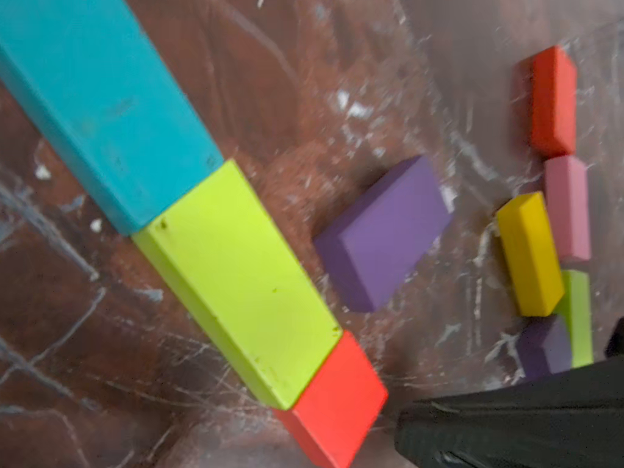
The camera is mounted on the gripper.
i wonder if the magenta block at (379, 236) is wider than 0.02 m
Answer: Yes.
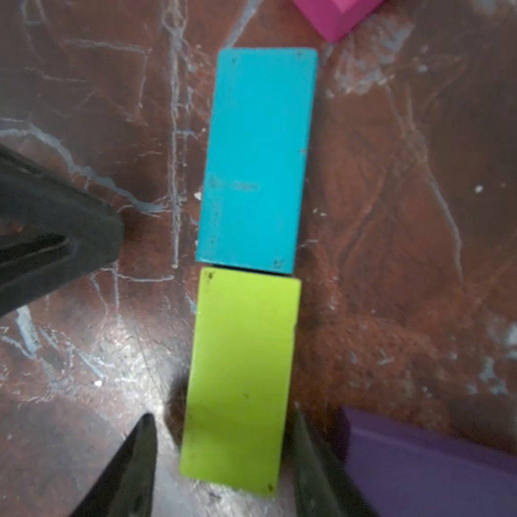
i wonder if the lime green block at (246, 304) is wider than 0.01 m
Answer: Yes.
